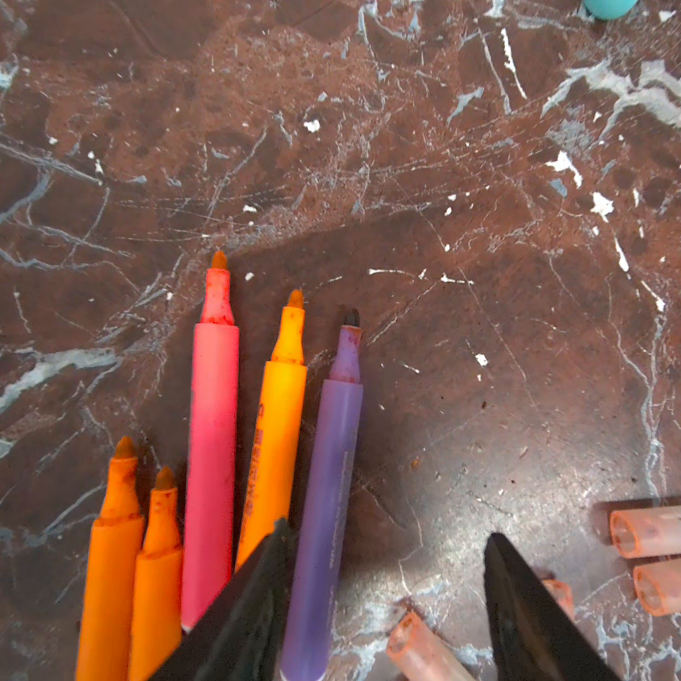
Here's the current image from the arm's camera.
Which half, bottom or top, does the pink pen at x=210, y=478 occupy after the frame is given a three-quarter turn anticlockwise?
top

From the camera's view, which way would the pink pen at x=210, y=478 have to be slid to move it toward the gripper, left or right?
right

